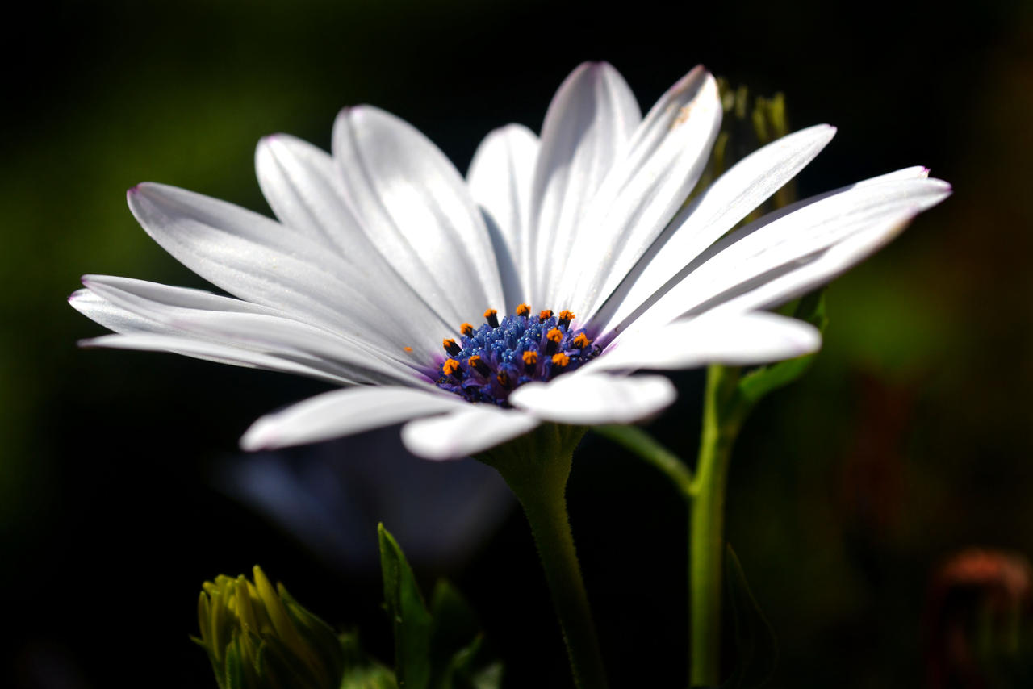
- Is the flower center located at (512, 353) nearer the camera than the white petal located at (254, 328), or is it the reverse?
= white petal
- How big is the white petal located at (254, 328) along its longest side (centimeters)? Number only.
= 2.3
- Longest side of the flower center located at (512, 353) — how long (centimeters)? Number only.
= 1.2
